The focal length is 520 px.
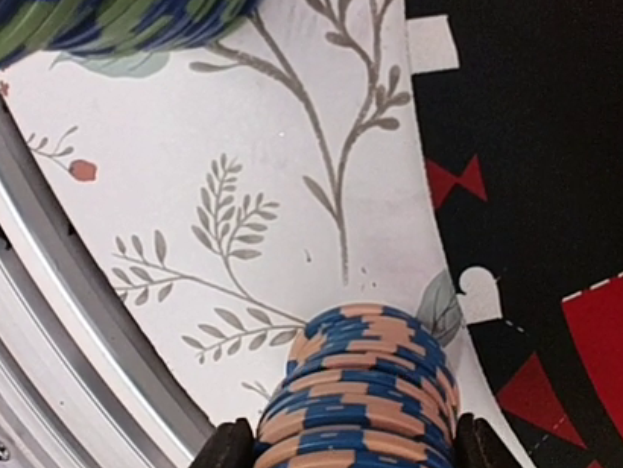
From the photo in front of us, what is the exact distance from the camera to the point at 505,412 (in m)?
0.125

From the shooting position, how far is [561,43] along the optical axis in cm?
9.5

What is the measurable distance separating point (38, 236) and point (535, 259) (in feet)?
0.426

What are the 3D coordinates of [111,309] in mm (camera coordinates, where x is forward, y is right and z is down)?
(137, -56, 22)

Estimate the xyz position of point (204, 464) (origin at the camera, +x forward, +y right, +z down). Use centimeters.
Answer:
(8.1, -1.8, 3.9)

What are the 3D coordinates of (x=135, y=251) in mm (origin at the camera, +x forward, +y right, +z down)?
(128, -45, 5)

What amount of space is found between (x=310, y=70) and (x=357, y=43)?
0.038ft

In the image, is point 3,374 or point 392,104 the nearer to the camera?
point 392,104

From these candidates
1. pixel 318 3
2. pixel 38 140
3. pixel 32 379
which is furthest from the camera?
pixel 32 379

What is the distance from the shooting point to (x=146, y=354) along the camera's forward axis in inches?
5.53

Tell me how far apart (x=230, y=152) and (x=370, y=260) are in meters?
0.040

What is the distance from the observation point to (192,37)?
0.089 meters

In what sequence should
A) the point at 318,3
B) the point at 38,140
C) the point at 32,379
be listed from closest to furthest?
the point at 318,3, the point at 38,140, the point at 32,379

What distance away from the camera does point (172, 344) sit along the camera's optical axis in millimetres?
135

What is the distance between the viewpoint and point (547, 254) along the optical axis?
0.360 feet

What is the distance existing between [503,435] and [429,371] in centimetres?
4.7

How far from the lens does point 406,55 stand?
10.3 cm

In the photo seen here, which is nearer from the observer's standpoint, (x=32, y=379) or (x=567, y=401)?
(x=567, y=401)

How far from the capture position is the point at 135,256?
12.8 centimetres

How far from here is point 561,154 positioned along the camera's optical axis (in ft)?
0.336

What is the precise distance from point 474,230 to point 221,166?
59mm

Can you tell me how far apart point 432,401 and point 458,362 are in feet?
0.113

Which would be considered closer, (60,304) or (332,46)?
(332,46)
